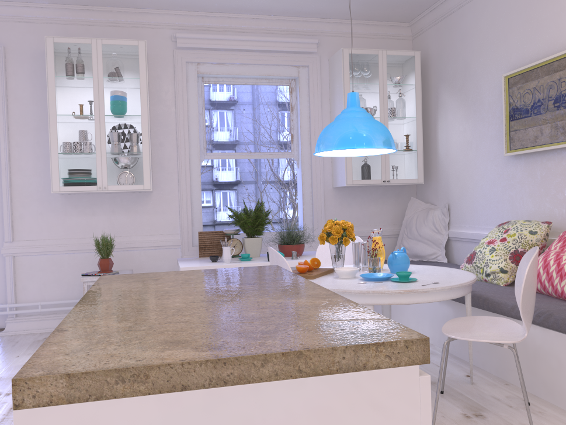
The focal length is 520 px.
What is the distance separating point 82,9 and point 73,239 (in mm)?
2095

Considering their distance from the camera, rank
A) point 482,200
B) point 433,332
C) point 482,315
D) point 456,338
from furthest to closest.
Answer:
point 482,200 → point 433,332 → point 482,315 → point 456,338

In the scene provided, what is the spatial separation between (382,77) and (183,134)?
78.6 inches

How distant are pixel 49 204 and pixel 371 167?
9.89 ft

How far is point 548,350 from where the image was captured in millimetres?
2695

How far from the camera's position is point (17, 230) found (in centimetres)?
464

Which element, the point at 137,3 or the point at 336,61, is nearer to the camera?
the point at 137,3

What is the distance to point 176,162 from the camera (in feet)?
16.3

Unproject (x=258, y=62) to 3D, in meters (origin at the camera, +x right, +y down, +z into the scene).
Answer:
(-0.24, -1.48, 5.14)

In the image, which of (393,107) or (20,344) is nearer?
(20,344)

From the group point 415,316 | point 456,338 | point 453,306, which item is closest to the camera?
point 456,338

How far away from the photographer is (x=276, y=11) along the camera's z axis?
5.00 meters

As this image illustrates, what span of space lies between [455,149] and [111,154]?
3.09 metres

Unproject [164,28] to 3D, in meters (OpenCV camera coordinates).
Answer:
(-1.12, -1.74, 4.92)

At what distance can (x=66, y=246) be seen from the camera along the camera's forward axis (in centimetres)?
472

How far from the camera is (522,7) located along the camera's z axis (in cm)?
388

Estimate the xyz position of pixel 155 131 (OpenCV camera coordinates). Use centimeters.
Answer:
(-121, -76, 491)

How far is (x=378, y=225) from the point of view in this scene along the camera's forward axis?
5.45m

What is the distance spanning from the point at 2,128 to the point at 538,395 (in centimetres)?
460

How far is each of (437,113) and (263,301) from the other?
4.30m

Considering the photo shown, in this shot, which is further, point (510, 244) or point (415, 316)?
point (415, 316)

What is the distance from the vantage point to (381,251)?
3.37 m

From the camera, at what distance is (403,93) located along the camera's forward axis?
508 centimetres
